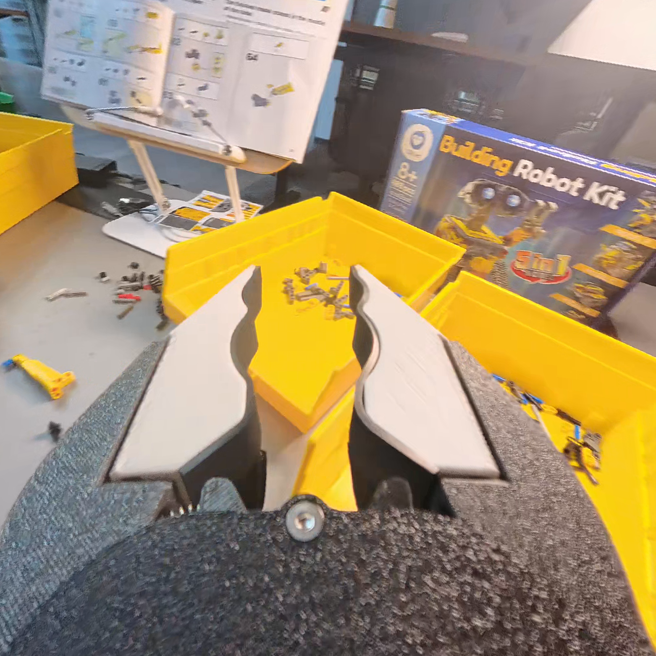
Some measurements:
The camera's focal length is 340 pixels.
Now find how far the kit box at (538, 213) is from the manual stand at (149, 172). A rough figure will do. 54 cm.
Tell me how far into the scene the manual stand at (149, 172) sits, measured from the camera. A rough figure will do. 49 cm.
Compare the depth of the kit box at (538, 213) and the parts bin at (364, 230); which is closer to the camera? The kit box.
Please report the distance between the lens and the surface at (529, 505). A rough figure will do. 6 cm.
Find the distance between the surface at (605, 184) and the camera. A rough figure will do. 34 cm.
